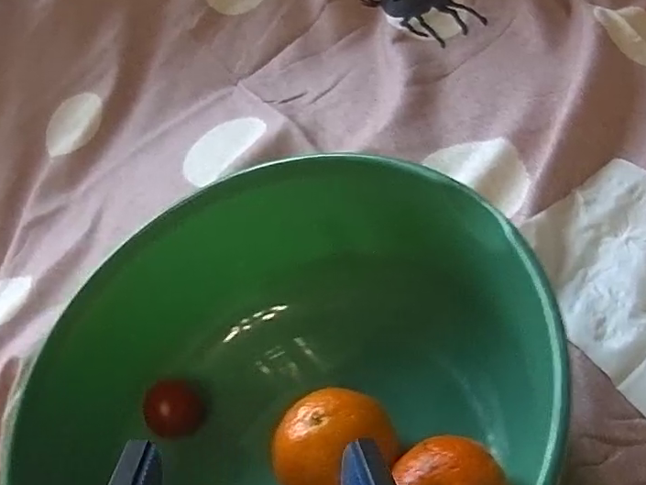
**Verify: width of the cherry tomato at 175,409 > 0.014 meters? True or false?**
True.

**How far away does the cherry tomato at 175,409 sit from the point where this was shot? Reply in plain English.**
Looks like 0.251 meters.

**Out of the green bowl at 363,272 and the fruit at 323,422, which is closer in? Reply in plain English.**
The fruit is closer to the camera.

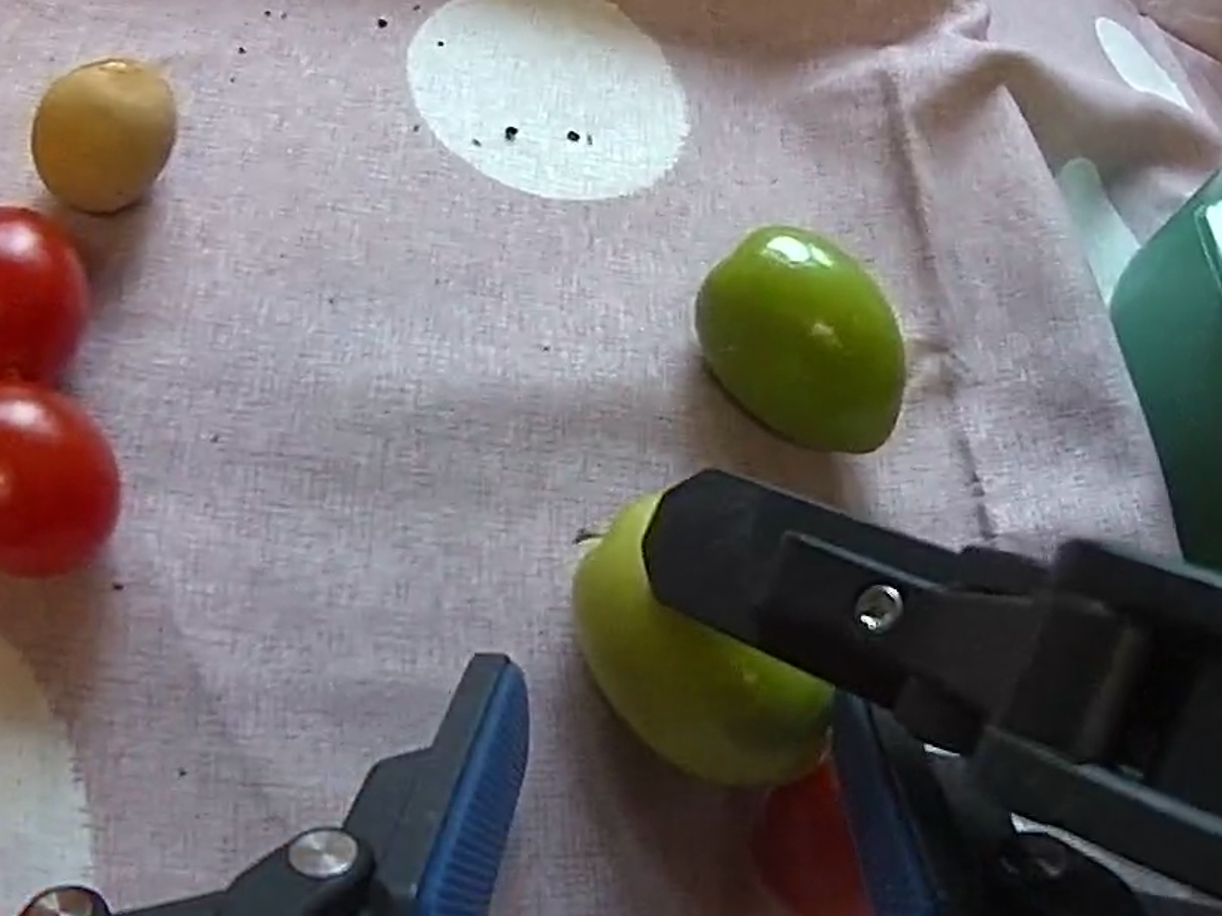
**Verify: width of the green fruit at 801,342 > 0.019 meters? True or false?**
True.

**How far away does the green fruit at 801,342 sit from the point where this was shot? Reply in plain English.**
Looks like 0.162 meters.

